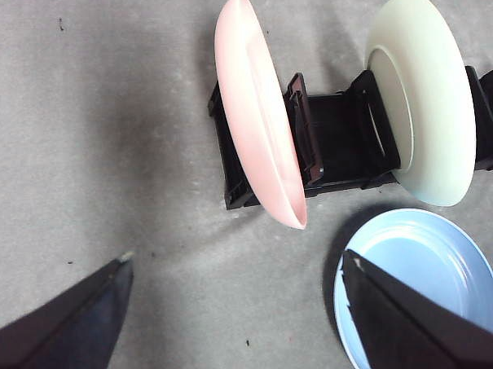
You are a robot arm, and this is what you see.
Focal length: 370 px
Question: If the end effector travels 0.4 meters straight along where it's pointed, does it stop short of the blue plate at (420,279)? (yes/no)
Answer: no

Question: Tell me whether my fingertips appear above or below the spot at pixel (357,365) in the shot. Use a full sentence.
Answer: The fingertips appear above the spot at pixel (357,365) in the shot.

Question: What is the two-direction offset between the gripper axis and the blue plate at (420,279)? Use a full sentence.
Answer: It's 0.201 meters to the right and 0.183 meters down in the gripper's frame.

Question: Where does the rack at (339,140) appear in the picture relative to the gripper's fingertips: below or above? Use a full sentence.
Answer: The rack at (339,140) appears above the gripper's fingertips in the picture.

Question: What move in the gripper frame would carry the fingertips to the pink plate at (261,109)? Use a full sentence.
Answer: Shift 0.013 meters to the right, 0.027 meters up and 0.129 meters forward.

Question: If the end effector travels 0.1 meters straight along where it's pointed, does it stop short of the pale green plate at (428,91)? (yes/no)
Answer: yes

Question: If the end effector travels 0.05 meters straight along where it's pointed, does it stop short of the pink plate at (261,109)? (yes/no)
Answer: yes

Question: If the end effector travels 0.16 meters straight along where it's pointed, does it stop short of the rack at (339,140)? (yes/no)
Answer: yes

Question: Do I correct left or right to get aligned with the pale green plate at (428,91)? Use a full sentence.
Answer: Horizontally, the pale green plate at (428,91) is offset from the gripper to the right.

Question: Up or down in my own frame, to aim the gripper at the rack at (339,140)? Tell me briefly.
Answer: Shift down.

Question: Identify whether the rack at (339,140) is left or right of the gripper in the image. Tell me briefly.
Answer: Measured against the claw, the rack at (339,140) lies right.

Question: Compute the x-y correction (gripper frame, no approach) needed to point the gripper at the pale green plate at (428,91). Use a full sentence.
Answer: It's 0.132 meters to the right and 0.034 meters up in the gripper's frame.

